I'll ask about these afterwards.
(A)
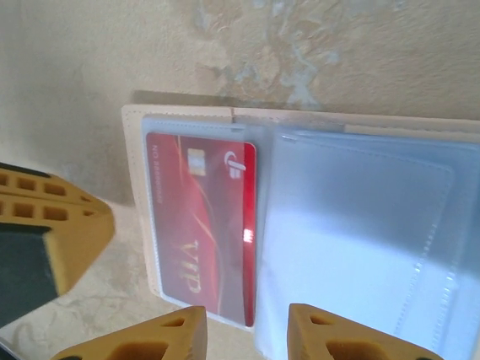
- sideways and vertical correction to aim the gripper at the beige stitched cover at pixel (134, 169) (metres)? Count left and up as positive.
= [0.060, 0.010]
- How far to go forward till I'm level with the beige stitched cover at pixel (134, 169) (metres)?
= 0.092
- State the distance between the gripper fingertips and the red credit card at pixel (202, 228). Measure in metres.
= 0.064
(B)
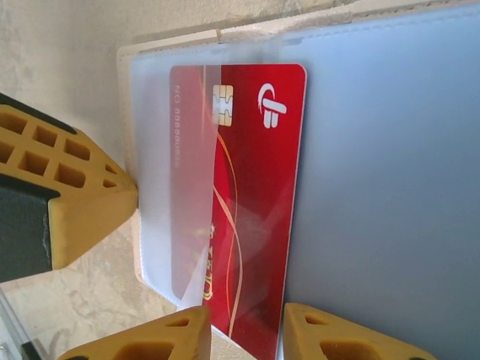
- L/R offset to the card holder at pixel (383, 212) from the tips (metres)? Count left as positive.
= -0.030
